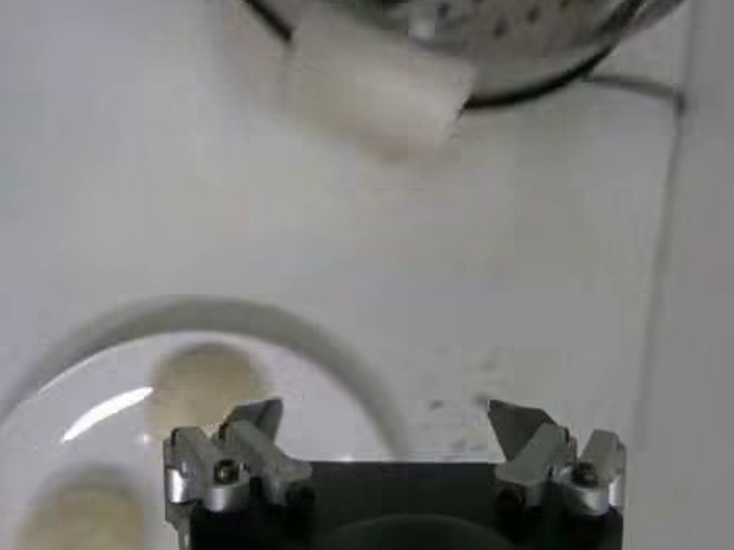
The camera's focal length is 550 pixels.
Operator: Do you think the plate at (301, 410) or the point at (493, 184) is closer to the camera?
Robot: the plate at (301, 410)
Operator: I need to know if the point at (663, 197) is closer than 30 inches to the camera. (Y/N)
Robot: Y
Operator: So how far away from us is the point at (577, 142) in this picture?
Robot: ~19.7 inches
